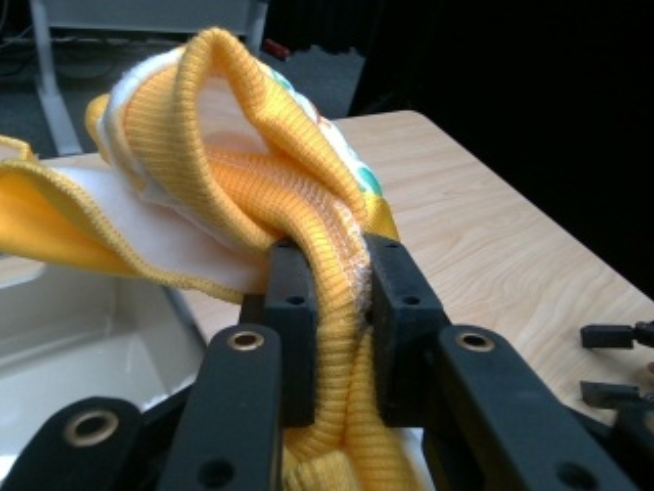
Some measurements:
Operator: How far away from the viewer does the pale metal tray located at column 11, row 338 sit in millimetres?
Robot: 267
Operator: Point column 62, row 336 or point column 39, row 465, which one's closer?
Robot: point column 39, row 465
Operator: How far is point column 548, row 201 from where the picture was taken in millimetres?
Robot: 1045
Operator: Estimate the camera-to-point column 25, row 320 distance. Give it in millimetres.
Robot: 267
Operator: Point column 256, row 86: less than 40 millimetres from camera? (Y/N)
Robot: N
